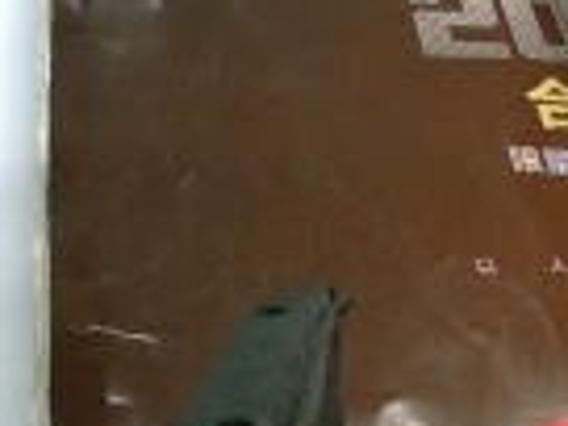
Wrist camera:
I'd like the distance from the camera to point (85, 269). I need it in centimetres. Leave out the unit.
13.8
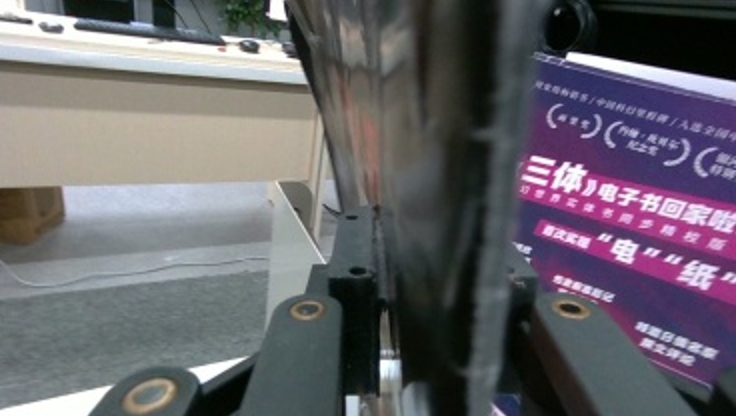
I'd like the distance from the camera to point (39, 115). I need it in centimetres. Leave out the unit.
115.4
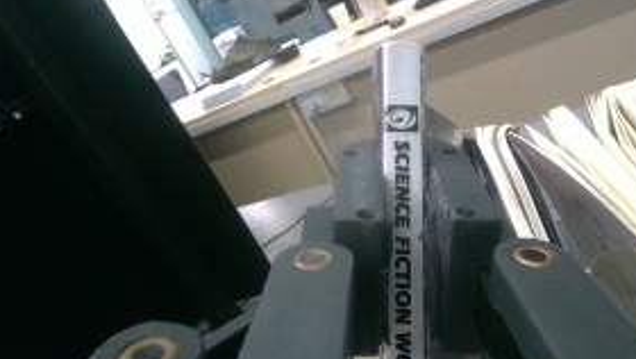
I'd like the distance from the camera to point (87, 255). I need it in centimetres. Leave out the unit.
152.8
